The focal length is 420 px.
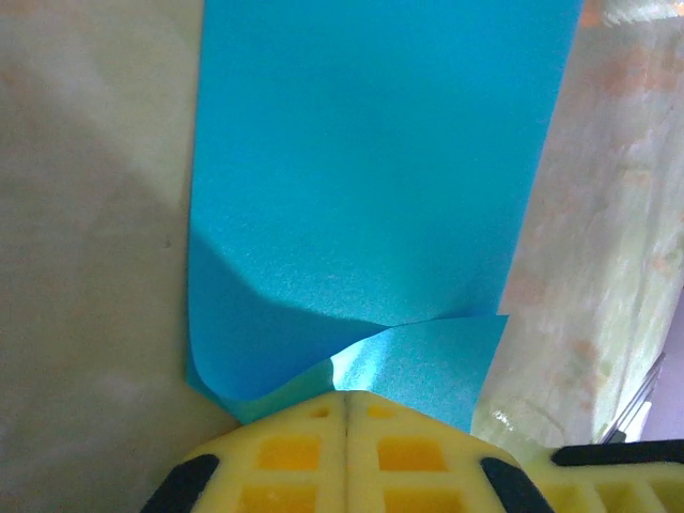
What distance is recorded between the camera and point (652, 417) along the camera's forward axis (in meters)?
0.593

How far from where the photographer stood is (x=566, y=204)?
0.524ft

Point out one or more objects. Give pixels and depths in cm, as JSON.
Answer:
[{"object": "sheet", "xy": [374, 160], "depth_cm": 8.1}]

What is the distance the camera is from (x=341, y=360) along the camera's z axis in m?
0.089

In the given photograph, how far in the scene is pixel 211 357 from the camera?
0.220 ft

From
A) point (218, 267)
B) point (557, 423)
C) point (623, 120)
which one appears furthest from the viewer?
point (557, 423)

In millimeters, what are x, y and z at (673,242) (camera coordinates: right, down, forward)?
(294, -12, 368)

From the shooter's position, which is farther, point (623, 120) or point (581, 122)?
point (623, 120)

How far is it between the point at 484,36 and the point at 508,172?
1.53 inches

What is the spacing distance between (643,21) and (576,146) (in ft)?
0.212

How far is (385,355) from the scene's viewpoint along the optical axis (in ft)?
0.327

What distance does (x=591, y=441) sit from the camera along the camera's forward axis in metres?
0.348

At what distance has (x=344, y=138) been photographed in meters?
0.074

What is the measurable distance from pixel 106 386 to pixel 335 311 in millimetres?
42

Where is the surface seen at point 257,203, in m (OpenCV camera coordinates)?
(-0.013, -0.008, 0.065)

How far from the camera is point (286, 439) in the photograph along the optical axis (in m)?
0.071

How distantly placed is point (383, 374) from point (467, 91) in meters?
0.069
